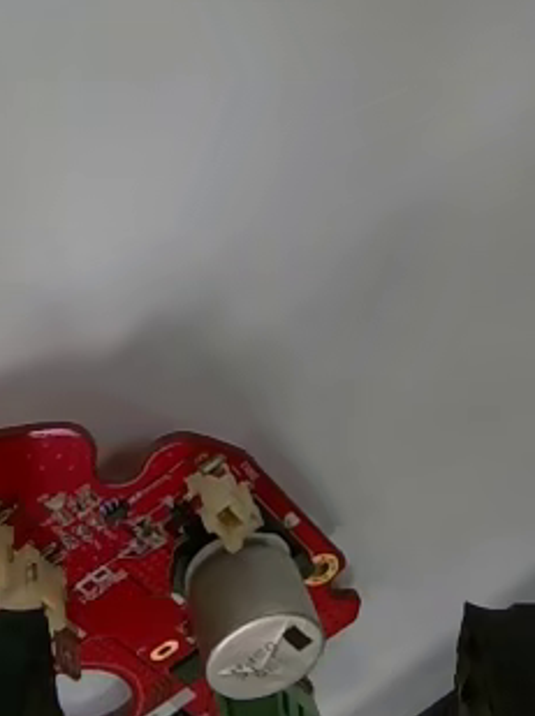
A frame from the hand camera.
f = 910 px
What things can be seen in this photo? There is a circuit board carrying a large cylinder and cream connectors, with dark gripper parts at the bottom corners and a plain surface behind.
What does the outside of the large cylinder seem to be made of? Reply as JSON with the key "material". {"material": "metal"}
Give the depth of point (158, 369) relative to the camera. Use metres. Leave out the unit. 0.128
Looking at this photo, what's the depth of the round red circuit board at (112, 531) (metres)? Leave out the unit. 0.124
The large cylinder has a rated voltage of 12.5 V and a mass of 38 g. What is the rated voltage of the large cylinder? The large cylinder has a rated voltage of 12.5 V.
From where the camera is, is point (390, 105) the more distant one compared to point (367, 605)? no
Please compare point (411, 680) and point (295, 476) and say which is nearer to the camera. point (295, 476)
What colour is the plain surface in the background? Pale grey or off-white
